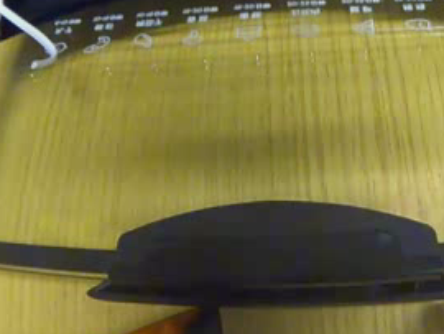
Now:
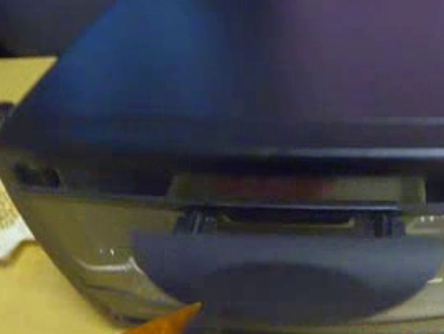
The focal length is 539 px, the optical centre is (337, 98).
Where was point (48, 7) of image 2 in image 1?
out of view
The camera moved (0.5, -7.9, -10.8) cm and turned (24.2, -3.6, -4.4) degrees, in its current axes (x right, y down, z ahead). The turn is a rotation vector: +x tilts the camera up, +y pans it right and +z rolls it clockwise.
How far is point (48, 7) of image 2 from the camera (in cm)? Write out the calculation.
Same point in image 1: out of view, so can't triangulate
Depth ≈ 73.3 cm
